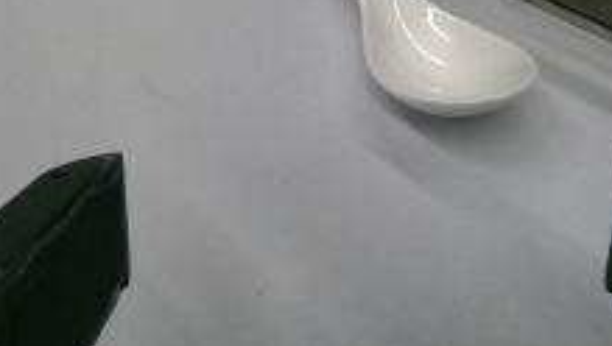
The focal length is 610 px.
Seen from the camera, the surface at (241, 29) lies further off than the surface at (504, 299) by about 2.5 inches.
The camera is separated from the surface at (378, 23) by 7.3 inches.
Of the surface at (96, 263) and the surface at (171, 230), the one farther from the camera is the surface at (171, 230).
